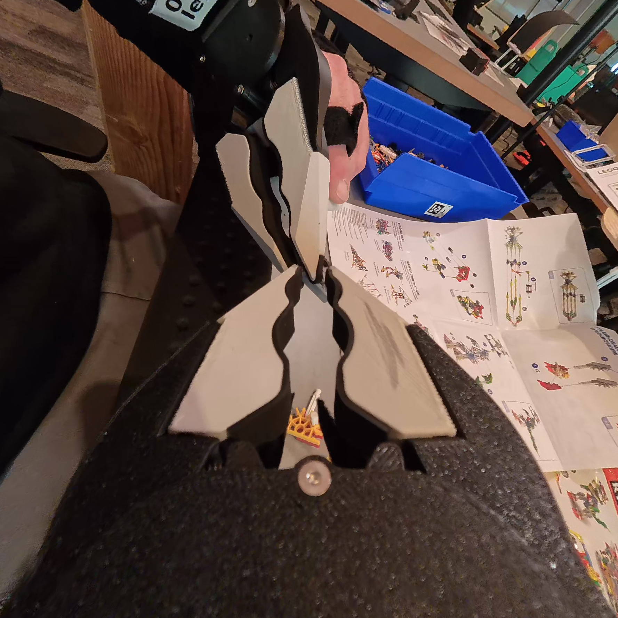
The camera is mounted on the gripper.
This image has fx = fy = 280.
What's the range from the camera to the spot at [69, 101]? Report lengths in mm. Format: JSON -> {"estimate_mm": 1246}
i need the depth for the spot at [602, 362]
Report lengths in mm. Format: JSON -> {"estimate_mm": 370}
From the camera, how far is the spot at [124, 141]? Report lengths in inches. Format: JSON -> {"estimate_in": 28.3}
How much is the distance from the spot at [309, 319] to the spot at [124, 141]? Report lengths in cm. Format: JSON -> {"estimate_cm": 76.6}
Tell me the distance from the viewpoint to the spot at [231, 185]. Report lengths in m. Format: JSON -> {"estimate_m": 0.166}
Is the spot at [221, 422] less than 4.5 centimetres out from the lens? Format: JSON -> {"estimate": false}
